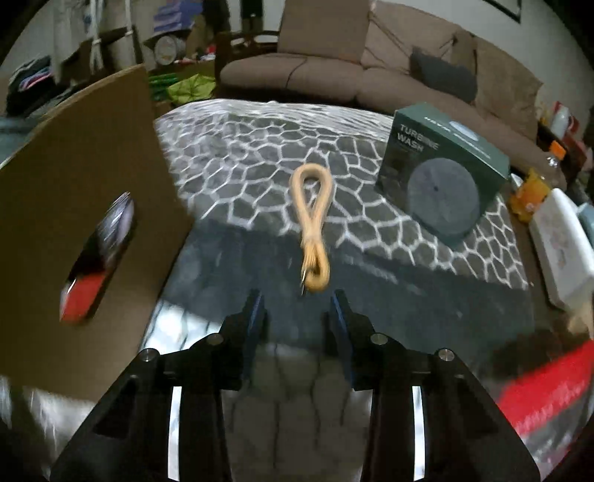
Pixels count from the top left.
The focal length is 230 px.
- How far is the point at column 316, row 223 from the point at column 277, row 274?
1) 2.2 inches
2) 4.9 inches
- 1
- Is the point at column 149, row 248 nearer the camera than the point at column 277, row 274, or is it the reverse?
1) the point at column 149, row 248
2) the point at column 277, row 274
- 1
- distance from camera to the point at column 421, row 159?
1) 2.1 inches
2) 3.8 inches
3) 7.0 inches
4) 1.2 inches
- 3
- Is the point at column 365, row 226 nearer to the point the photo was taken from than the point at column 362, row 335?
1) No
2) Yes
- 1
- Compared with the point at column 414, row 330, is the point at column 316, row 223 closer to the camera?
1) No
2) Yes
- 1
